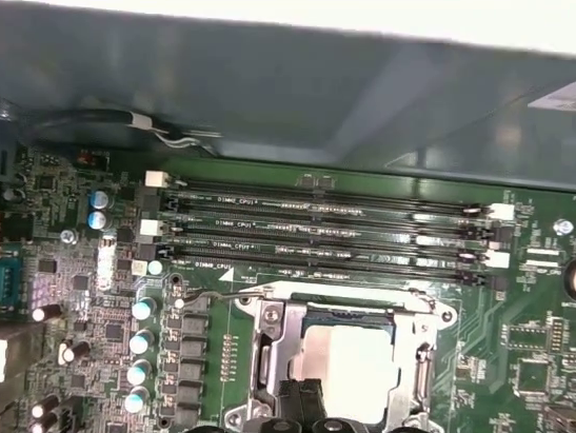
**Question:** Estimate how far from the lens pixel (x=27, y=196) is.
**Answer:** Approximately 18.7 centimeters

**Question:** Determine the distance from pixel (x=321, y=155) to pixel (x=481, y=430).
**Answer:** Approximately 15.2 centimeters

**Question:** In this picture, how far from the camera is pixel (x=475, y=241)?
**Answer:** Approximately 19.1 centimeters

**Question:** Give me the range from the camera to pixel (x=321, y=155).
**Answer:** Approximately 17.5 centimeters

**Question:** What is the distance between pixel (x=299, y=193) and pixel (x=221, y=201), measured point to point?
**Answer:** Approximately 3.6 centimeters

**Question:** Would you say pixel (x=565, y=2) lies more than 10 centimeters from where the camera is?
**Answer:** No

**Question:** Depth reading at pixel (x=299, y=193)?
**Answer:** Approximately 19.3 centimeters

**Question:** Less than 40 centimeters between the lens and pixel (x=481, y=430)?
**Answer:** Yes

